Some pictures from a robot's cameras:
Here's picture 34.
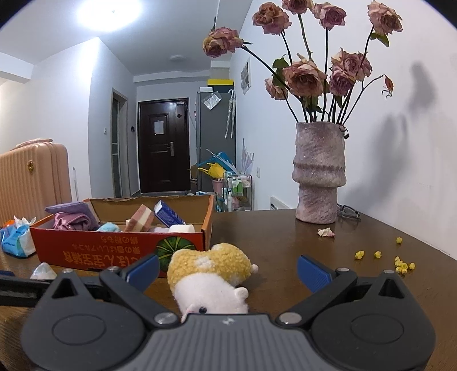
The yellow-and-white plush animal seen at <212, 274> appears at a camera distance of 8 inches.
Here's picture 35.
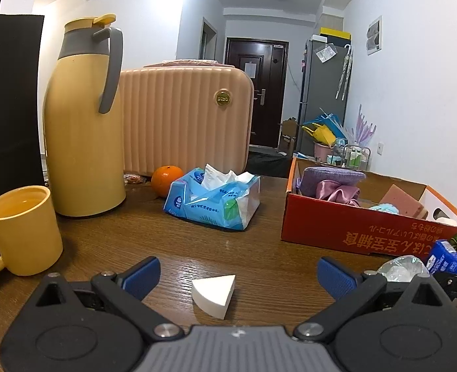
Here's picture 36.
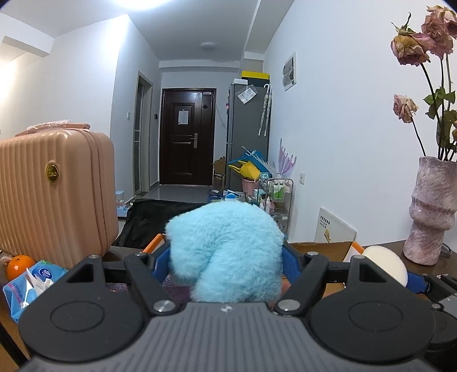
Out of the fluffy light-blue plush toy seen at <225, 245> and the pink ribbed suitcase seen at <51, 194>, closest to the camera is the fluffy light-blue plush toy.
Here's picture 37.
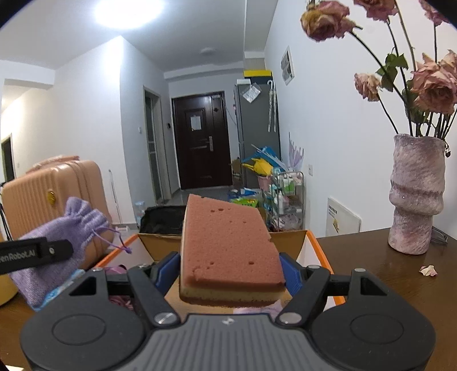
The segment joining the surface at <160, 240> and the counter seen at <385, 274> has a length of 16 inches.
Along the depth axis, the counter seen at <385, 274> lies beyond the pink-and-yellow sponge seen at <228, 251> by 6 inches.
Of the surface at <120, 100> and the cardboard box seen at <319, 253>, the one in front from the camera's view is the cardboard box seen at <319, 253>.
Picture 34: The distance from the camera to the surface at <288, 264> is 12 inches.
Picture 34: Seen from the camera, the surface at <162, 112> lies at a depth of 164 inches.
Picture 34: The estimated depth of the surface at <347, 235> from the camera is 16 inches.
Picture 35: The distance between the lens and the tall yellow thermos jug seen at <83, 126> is 12 inches.
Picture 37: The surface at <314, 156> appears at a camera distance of 59 inches.
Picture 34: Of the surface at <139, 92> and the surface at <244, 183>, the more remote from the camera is the surface at <139, 92>.
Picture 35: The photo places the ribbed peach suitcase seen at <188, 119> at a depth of 17 inches.
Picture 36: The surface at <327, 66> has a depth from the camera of 45 inches.
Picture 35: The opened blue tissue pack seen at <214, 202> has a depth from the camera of 13 inches.
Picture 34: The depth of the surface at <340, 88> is 13 inches.
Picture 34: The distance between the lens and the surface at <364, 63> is 12 inches.
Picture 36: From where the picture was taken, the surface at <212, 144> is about 174 inches away.
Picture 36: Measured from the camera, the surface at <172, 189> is 166 inches away.
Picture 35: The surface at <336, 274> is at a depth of 4 inches.
